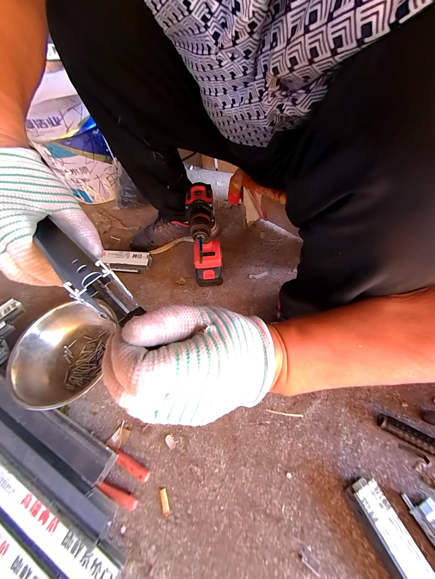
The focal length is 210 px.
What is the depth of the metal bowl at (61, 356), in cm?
49.3
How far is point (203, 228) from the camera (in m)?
0.471
